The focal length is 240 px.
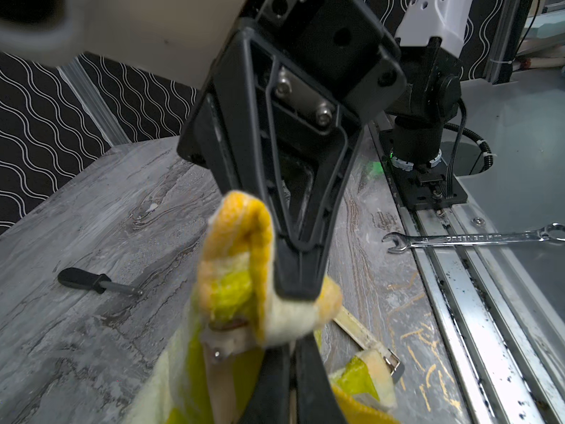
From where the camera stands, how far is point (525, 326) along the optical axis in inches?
7.27

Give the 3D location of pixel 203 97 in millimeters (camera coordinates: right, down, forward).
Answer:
(-30, -41, 92)

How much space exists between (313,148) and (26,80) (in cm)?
80.9

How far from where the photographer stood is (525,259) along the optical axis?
0.725 feet

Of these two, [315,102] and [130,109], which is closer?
[315,102]

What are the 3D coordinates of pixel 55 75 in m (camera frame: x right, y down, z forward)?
(-0.578, -0.328, 0.632)

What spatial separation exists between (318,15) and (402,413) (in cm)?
23.0

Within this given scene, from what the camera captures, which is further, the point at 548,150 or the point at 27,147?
the point at 27,147

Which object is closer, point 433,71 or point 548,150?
point 433,71

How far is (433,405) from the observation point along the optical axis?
0.170 meters

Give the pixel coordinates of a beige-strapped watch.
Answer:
[220, 343]

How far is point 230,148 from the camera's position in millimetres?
79

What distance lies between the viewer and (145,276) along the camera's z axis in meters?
0.327

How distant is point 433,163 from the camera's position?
0.323 meters

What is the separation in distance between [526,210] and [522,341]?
154 mm

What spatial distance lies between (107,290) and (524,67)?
2.970ft

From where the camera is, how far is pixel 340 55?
93 millimetres

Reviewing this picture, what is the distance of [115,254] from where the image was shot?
0.372 metres
